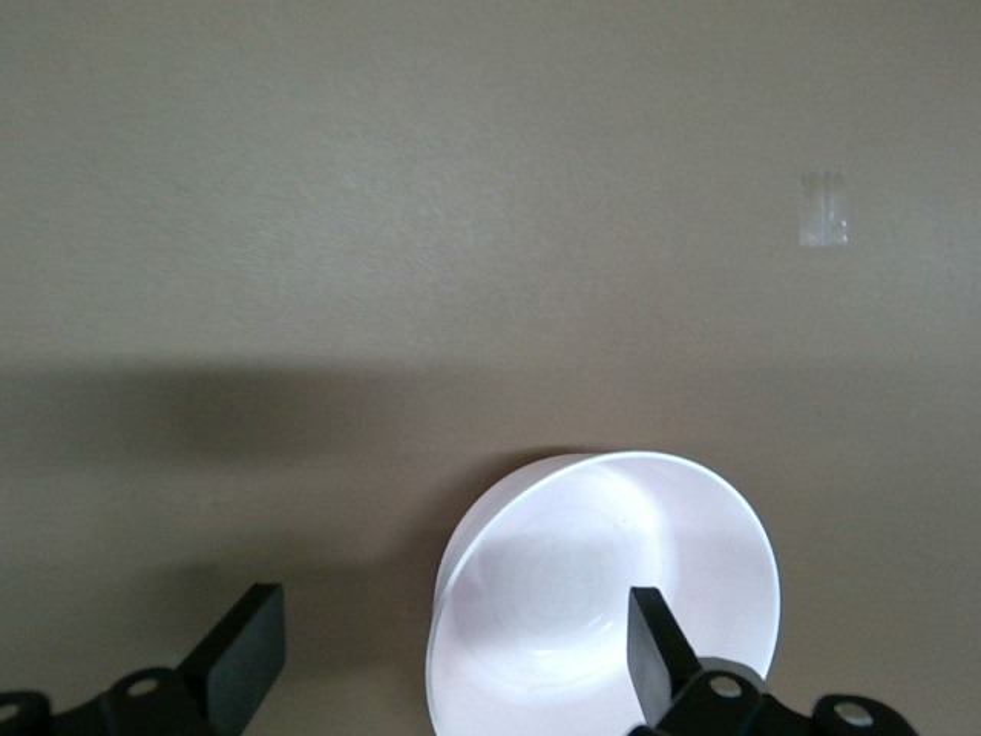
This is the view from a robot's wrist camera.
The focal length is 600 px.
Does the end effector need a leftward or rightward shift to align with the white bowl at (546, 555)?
Right.
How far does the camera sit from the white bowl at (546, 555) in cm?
Around 22.0 centimetres.
